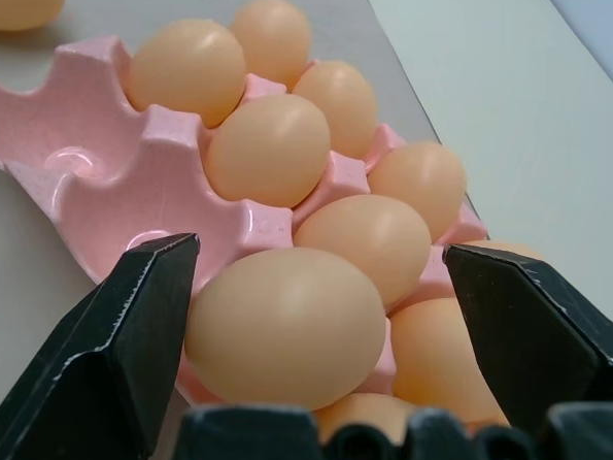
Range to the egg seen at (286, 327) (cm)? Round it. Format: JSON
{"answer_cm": 9}
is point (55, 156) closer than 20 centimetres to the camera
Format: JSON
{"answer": true}
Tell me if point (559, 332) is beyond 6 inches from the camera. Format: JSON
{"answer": false}
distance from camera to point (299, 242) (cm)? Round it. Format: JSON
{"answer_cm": 13}
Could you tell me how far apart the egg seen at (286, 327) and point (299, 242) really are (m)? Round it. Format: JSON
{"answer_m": 0.05}
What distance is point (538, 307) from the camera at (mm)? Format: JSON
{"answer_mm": 68}
